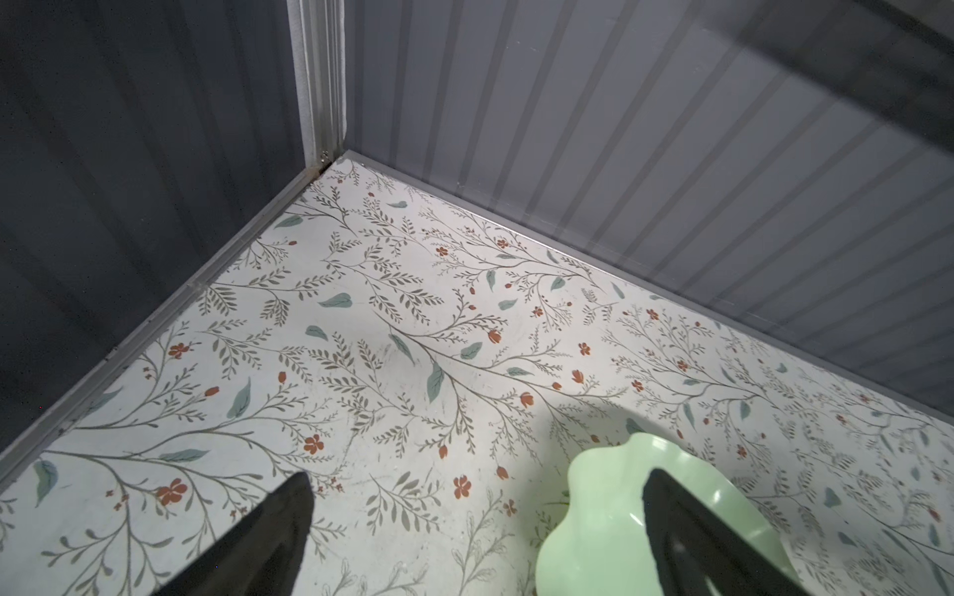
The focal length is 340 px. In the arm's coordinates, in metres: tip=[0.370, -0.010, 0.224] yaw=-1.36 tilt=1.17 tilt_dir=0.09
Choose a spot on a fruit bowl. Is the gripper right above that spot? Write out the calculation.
Fruit bowl: at (594, 557)
Where the gripper would land: (397, 554)
Error right in the image ≈ 0.163 m
Error up in the image ≈ -0.001 m
Image right, in the arm's axes = (cos(yaw), sin(yaw)) = (cos(-1.36), sin(-1.36)) = (0.209, -0.978)
Image up, in the arm's axes = (-sin(yaw), cos(yaw)) = (0.978, 0.209)
Move = error right × image right + error up × image up = 0.163 × (0.209, -0.978) + (-0.001) × (0.978, 0.209) = (0.033, -0.160) m
Goal = tip + move = (0.370, -0.010) + (0.033, -0.160) = (0.403, -0.170) m
Length of the move = √(0.033² + (-0.160)²) = 0.163 m
Lined up (within 0.02 m)? 0.163 ≥ 0.02, so no
